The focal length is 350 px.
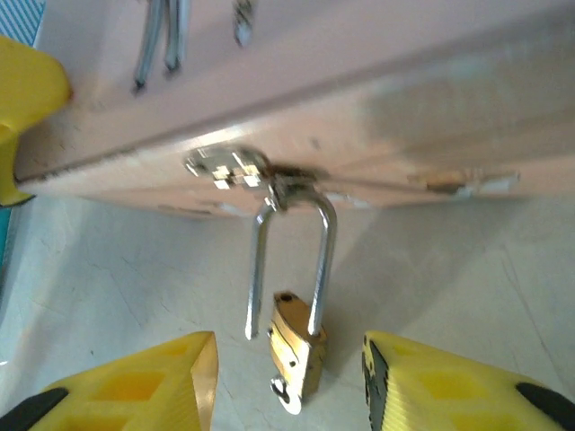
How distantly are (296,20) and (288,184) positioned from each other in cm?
4.1

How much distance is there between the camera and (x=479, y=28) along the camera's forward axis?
0.044 metres

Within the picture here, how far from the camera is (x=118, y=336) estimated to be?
0.758 feet

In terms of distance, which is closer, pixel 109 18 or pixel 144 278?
pixel 109 18

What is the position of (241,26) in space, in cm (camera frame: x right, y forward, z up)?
(-0.9, 7.1, 3.8)

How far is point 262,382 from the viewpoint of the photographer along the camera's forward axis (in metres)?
0.155

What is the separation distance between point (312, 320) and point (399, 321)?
0.032 m

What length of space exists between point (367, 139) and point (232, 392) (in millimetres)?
143

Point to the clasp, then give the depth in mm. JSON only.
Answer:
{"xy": [229, 166], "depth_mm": 83}

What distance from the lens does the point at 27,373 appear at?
1.005 feet

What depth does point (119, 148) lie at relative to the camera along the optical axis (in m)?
0.092

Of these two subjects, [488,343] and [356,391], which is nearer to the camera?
[488,343]

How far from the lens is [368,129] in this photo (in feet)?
0.210

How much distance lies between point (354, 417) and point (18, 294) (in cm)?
36.7

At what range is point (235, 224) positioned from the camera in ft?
0.600

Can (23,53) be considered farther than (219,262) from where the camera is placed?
No

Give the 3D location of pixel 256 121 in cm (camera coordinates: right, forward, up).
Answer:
(-0.5, 6.5, 1.8)

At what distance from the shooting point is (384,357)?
74 mm
